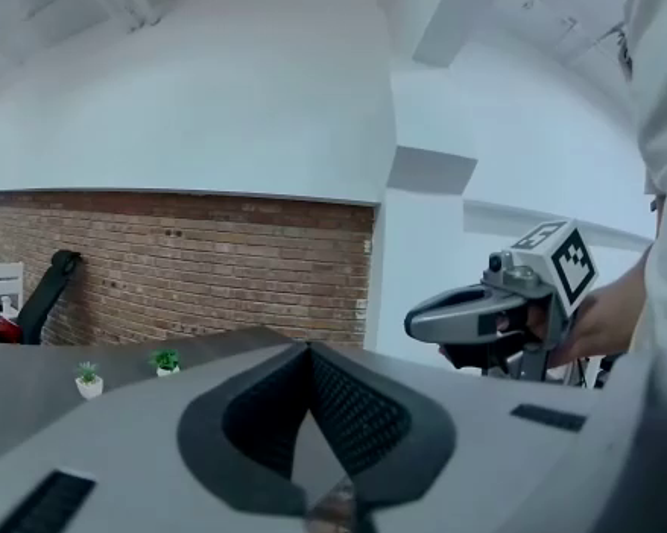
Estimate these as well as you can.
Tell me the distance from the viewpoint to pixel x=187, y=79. 35.5 in
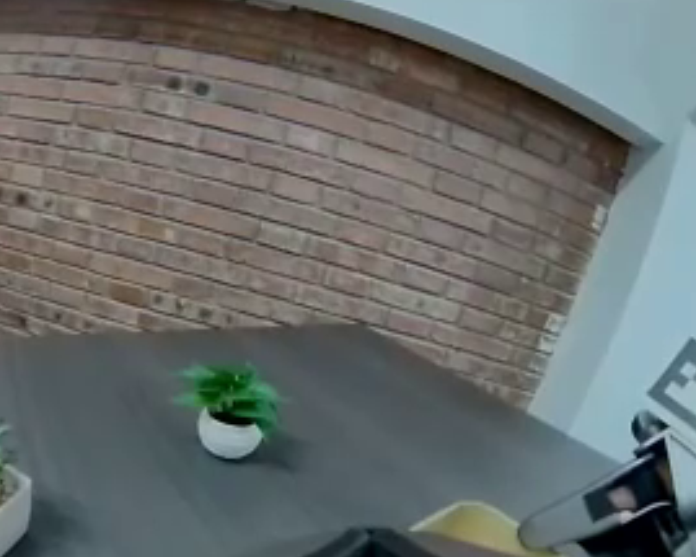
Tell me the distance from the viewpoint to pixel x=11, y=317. 37.5 in
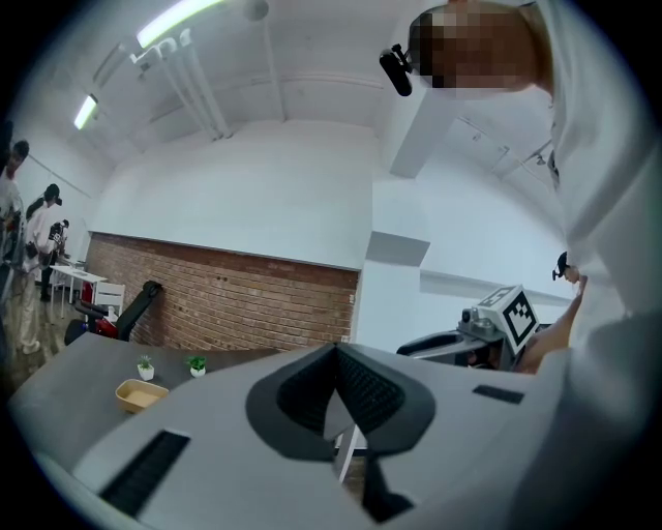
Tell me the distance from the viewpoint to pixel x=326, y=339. 43.0 in
